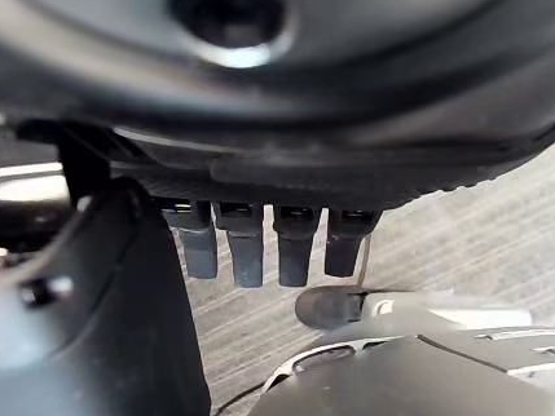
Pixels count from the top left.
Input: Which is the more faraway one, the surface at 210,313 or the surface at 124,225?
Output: the surface at 210,313
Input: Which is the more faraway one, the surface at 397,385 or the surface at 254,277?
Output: the surface at 254,277
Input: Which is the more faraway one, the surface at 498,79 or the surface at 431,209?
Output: the surface at 431,209
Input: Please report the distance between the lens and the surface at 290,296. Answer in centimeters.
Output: 63.3 cm
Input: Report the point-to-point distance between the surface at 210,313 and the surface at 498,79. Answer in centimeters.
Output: 67.6 cm
